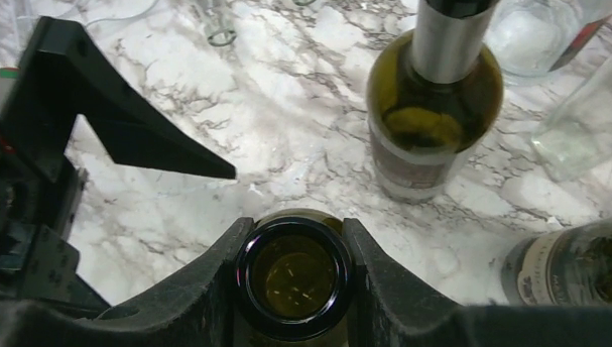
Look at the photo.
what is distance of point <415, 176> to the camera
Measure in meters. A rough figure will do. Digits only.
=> 0.29
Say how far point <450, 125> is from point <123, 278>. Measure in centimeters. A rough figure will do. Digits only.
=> 36
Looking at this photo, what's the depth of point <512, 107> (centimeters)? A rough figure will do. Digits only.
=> 41
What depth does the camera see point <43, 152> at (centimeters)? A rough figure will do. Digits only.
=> 20
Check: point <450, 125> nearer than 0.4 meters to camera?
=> Yes
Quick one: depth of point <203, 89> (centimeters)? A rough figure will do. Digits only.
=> 47
